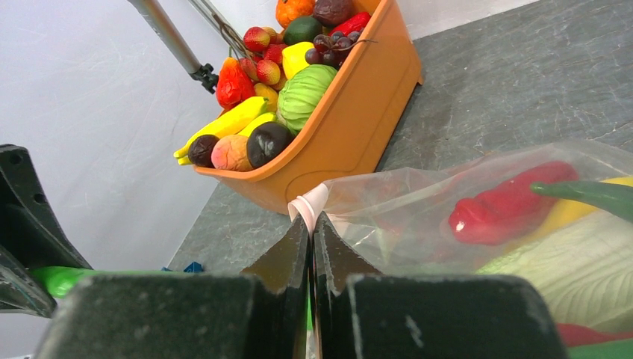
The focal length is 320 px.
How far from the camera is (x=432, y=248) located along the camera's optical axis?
0.353 m

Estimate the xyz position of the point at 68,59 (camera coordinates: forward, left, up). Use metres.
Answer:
(0.666, 0.514, 0.252)

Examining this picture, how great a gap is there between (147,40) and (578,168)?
86.4cm

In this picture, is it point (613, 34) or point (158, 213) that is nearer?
point (613, 34)

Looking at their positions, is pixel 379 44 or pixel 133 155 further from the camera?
pixel 133 155

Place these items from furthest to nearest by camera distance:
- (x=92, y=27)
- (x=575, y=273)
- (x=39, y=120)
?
(x=92, y=27) > (x=39, y=120) > (x=575, y=273)

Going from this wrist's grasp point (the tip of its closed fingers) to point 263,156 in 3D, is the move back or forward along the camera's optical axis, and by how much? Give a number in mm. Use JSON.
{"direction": "forward", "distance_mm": 222}

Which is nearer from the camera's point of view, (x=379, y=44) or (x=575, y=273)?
(x=575, y=273)

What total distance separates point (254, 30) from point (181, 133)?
42.8 cm

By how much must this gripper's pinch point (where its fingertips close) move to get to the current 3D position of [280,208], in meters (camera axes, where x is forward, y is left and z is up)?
(0.339, 0.051, -0.025)

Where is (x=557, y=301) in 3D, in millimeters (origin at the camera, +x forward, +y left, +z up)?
(254, -193, -96)

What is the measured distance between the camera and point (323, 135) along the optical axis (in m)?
0.379

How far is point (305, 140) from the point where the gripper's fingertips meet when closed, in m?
0.215

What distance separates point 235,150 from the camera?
43.1cm

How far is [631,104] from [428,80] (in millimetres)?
271

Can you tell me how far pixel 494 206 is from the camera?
0.338 metres

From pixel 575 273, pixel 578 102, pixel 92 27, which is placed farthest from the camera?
pixel 92 27

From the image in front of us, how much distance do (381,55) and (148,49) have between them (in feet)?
1.997

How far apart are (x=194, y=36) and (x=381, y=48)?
2.001 ft

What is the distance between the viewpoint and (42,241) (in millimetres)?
236

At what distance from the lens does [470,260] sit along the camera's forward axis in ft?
1.046

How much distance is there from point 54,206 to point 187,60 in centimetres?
41.1

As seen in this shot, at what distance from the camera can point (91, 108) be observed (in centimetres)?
69.4

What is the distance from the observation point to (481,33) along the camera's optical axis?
53.2 cm

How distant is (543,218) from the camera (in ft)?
0.986

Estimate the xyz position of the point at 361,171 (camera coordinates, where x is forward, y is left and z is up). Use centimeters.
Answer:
(44.7, -6.5, 1.2)

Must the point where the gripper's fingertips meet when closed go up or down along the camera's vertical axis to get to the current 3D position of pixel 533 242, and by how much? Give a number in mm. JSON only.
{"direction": "down", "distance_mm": 40}
